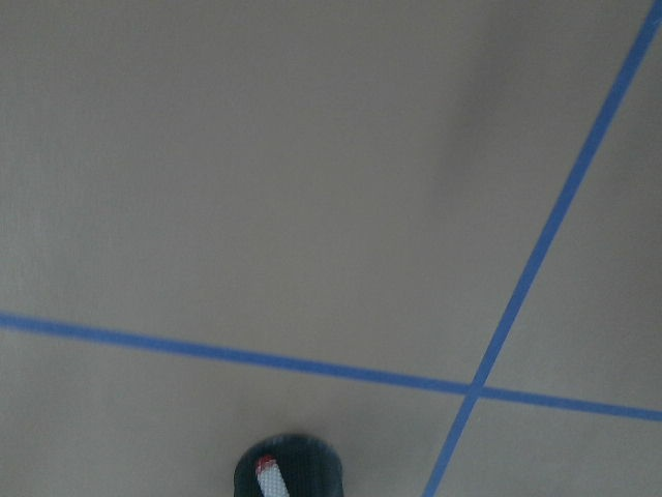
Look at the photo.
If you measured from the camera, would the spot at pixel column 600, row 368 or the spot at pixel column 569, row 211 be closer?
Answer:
spot at pixel column 569, row 211
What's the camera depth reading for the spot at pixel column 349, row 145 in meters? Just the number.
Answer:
0.294
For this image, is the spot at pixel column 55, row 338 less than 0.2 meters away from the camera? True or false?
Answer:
false
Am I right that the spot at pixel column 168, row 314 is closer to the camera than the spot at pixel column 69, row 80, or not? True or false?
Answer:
false
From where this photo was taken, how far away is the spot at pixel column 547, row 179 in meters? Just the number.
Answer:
0.315
